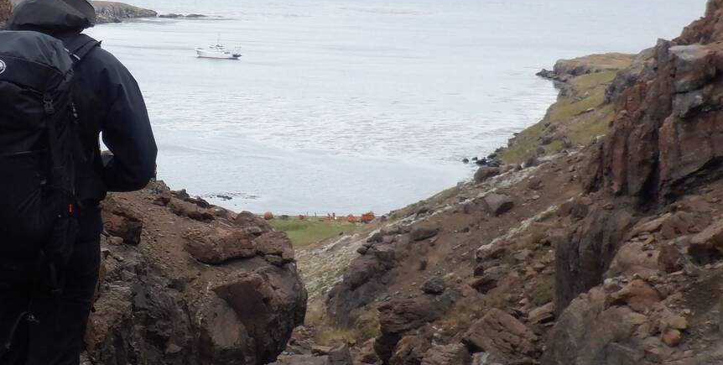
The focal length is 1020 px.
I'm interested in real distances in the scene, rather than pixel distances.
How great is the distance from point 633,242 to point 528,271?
5300 millimetres

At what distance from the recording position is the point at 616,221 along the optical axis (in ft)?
56.6

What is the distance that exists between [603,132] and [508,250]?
15.8 m

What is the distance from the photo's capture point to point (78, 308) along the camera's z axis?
5.43m

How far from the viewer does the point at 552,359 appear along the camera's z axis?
14868 mm

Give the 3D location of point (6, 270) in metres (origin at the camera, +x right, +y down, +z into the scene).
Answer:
(-1.80, 0.45, 5.05)

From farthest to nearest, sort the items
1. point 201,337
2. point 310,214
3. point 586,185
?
point 310,214 > point 586,185 > point 201,337

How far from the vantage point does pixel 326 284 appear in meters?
28.6

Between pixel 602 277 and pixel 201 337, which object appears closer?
pixel 201 337

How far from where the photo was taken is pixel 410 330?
19.9 meters

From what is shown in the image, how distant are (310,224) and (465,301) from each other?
19918mm

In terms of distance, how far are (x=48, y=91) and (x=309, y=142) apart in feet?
188

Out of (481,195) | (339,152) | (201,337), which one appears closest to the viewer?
(201,337)

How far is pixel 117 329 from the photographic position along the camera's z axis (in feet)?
39.9

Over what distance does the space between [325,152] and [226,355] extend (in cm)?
4591

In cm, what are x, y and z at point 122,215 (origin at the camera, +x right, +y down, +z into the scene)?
(-331, 46, 1390)

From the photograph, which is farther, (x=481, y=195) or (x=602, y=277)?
(x=481, y=195)

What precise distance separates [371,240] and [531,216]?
18.0ft

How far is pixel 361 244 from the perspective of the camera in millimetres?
28713

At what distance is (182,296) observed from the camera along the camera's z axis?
14.1m

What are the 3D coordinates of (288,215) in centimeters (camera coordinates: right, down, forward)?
(-321, 142, 4442)

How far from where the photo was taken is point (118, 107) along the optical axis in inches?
205

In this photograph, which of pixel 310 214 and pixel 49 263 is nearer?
pixel 49 263
